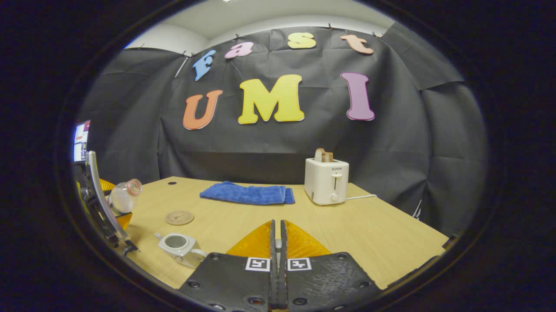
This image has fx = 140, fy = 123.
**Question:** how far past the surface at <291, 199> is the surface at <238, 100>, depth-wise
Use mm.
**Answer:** 227

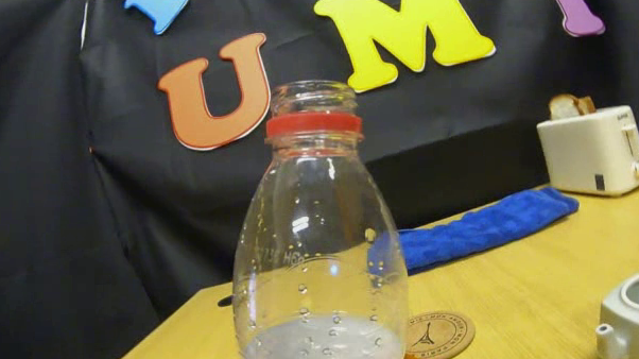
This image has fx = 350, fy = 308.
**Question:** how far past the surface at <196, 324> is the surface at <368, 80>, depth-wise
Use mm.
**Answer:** 187

